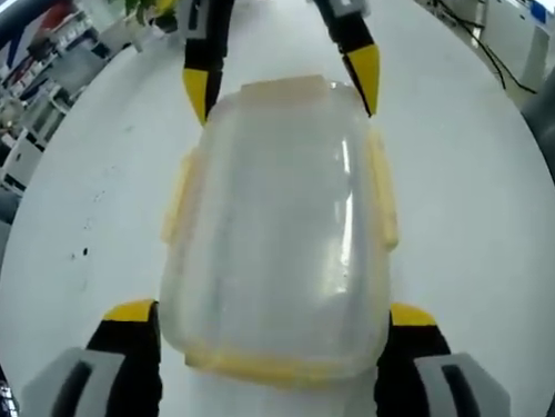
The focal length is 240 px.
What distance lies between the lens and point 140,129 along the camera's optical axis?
303 mm

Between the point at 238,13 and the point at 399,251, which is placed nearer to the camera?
the point at 399,251

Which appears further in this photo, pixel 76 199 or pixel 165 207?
pixel 76 199

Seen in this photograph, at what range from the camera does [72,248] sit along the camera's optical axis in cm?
23.6

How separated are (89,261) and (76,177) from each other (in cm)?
20.7

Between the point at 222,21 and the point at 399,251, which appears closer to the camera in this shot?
the point at 222,21

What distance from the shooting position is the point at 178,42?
1.547 ft

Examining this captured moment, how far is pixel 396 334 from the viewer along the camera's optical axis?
0.074 metres

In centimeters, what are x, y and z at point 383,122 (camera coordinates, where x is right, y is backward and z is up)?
(10.7, -20.7, 8.4)

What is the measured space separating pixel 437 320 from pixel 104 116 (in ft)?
2.055

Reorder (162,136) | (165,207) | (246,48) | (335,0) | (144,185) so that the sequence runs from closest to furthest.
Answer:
1. (335,0)
2. (165,207)
3. (144,185)
4. (162,136)
5. (246,48)

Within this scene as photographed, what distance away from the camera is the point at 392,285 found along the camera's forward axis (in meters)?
0.146

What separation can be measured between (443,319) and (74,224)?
0.450 meters

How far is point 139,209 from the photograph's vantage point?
229mm

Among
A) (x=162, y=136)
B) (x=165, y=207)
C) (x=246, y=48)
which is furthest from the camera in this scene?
(x=246, y=48)

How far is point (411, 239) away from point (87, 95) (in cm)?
98.2

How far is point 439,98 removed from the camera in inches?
8.09

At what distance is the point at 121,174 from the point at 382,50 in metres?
0.418

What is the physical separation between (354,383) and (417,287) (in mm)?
81

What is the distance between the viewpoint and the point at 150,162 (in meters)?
0.259

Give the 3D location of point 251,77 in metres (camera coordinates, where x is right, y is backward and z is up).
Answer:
(-0.036, -0.289, 0.182)

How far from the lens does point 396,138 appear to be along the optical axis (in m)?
0.196

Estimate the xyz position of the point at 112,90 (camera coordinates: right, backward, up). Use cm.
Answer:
(-44.3, -45.4, 31.2)
